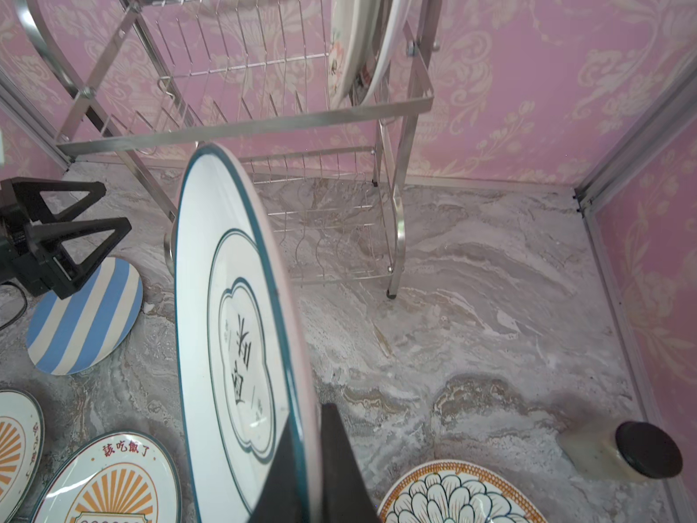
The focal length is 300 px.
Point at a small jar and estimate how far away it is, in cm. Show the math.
Pixel: (614, 450)
Edge pixels: (617, 480), (621, 420)
Size in pixels = √((621 - 617)² + (480 - 420)²) = 60 px
Actual size ≈ 5.7 cm
Distance from the camera = focal length · actual size / size in pixels = 300 · 5.7 / 60 = 28.5 cm
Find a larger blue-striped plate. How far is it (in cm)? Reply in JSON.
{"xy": [80, 326], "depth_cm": 52.1}
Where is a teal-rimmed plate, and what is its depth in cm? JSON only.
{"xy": [245, 371], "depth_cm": 16.0}
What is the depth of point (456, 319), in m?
0.46
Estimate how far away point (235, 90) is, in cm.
55.2
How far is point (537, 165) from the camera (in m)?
0.55
